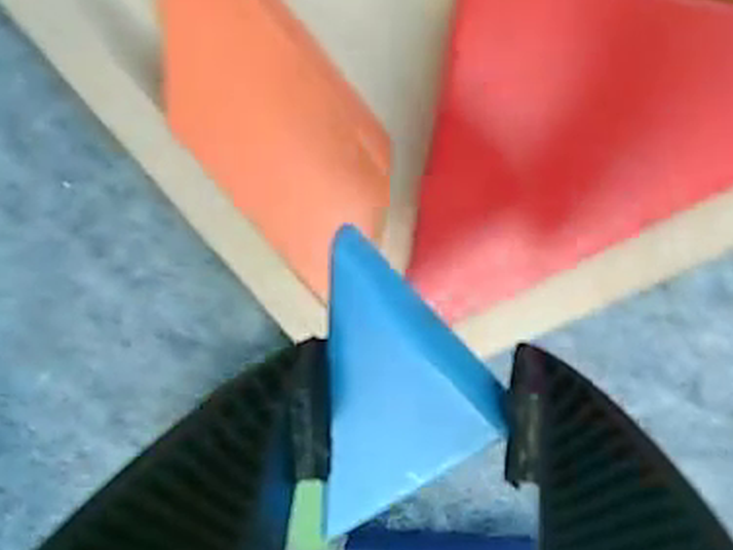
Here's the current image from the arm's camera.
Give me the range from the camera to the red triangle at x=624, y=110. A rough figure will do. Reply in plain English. Close to 5 inches.
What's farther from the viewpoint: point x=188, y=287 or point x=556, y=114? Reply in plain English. The farther one is point x=188, y=287.
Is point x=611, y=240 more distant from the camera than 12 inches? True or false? False
